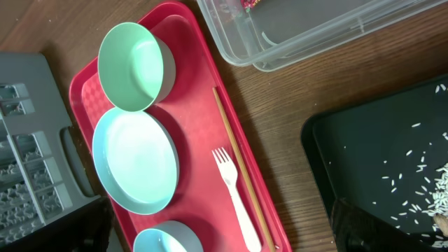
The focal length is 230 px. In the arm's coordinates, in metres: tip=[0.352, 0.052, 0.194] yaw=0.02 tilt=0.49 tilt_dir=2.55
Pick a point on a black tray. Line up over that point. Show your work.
Black tray: at (362, 135)
Where the gripper would land: (289, 130)
Gap right in the image ≈ 0.078 m
Gap up in the image ≈ 0.000 m
Image right, in the arm's axes = (cos(yaw), sin(yaw)) = (cos(0.02), sin(0.02)) = (1.000, 0.020)
Image up, in the arm's axes = (-sin(yaw), cos(yaw)) = (-0.020, 1.000)
Move = gap right × image right + gap up × image up = 0.078 × (1.000, 0.020) + 0.000 × (-0.020, 1.000) = (0.078, 0.002) m
New position = tip + move = (0.352, 0.052) + (0.078, 0.002) = (0.430, 0.054) m
Length of the move = √(0.078² + 0.002²) = 0.078 m
Lined up already (within 0.02 m)? 0.078 ≥ 0.02, so no
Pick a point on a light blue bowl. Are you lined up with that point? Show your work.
Light blue bowl: at (136, 159)
Where the gripper would land: (289, 130)
Gap right in the image ≈ -0.249 m
Gap up in the image ≈ -0.070 m
Image right, in the arm's axes = (cos(yaw), sin(yaw)) = (cos(0.02), sin(0.02)) = (1.000, 0.020)
Image up, in the arm's axes = (-sin(yaw), cos(yaw)) = (-0.020, 1.000)
Move = gap right × image right + gap up × image up = -0.249 × (1.000, 0.020) + (-0.070) × (-0.020, 1.000) = (-0.248, -0.075) m
New position = tip + move = (0.352, 0.052) + (-0.248, -0.075) = (0.104, -0.023) m
Length of the move = √((-0.248)² + (-0.075)²) = 0.259 m
Lined up (within 0.02 m)? 0.259 ≥ 0.02, so no
